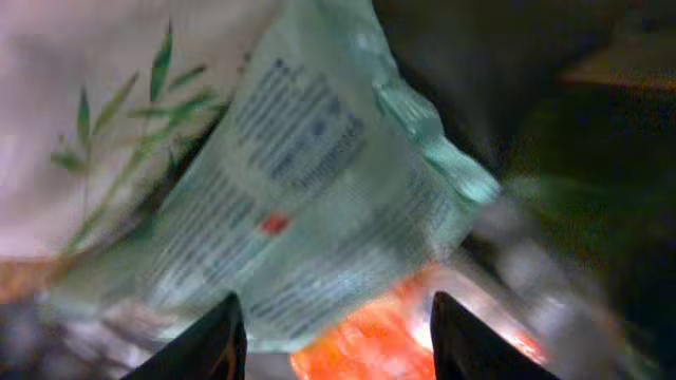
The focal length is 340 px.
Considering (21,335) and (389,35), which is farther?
(21,335)

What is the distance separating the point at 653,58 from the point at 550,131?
0.028m

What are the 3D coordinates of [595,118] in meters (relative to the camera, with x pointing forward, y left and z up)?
(0.095, -0.071, 0.020)

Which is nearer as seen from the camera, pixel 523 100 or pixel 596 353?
pixel 523 100

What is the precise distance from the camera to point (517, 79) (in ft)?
0.304

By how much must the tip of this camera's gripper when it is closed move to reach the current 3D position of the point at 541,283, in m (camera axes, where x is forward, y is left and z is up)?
(0.024, -0.072, 0.001)

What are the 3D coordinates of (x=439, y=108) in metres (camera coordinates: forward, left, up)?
(0.098, -0.029, 0.024)

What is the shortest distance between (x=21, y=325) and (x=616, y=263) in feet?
0.803

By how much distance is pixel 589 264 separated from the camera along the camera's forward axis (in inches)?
4.47

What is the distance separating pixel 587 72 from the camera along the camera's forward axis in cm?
9.0

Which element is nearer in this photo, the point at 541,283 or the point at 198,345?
the point at 198,345

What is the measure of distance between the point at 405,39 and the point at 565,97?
0.047 metres

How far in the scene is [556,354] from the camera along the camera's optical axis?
0.432 feet

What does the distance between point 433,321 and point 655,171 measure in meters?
0.078

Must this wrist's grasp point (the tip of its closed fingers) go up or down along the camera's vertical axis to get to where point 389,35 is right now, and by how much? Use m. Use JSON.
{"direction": "up", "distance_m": 0.076}

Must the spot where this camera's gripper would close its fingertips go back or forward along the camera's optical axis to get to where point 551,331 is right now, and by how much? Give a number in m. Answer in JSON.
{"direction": "forward", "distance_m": 0.033}

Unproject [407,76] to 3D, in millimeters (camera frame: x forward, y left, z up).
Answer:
(95, -19, 32)

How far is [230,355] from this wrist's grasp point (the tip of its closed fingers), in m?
0.029

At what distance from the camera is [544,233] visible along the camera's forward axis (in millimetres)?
111

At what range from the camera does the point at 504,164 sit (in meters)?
0.103

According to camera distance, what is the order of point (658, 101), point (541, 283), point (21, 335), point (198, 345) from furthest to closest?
point (21, 335) > point (541, 283) > point (658, 101) > point (198, 345)

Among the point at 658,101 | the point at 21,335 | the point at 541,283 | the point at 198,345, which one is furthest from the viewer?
the point at 21,335

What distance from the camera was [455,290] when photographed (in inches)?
4.93

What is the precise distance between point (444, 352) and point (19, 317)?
18.6 centimetres

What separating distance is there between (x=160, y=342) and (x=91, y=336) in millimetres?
35

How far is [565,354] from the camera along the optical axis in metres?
0.130

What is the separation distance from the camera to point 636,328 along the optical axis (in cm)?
11.4
